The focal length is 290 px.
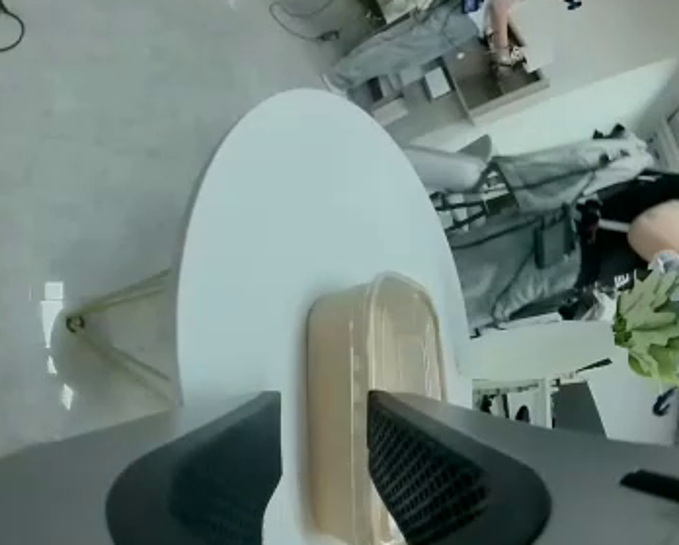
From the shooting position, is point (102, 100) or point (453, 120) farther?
point (453, 120)

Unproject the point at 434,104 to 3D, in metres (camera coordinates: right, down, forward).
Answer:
(0.692, -1.205, 1.888)

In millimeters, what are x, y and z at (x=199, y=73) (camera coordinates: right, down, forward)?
(-579, -822, 998)

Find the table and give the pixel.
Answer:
(254, 241)

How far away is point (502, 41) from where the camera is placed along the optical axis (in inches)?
52.00

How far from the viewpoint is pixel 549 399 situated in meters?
1.633

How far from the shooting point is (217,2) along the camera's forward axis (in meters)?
1.119

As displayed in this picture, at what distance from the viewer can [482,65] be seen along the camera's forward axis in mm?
1910

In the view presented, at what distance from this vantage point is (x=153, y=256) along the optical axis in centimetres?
77.1

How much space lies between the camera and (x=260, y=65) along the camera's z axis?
130.6cm

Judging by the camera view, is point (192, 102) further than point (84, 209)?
Yes

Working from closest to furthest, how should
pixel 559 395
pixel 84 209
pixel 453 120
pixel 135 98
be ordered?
pixel 84 209, pixel 135 98, pixel 559 395, pixel 453 120

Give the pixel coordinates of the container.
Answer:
(379, 379)

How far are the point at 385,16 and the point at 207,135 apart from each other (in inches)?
109.06

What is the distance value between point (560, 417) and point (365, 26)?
3.521 m

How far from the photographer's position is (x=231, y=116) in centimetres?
110.6

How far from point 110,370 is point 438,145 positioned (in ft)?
8.542

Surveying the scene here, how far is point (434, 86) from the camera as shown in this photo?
180.6 cm

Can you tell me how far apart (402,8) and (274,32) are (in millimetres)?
1630
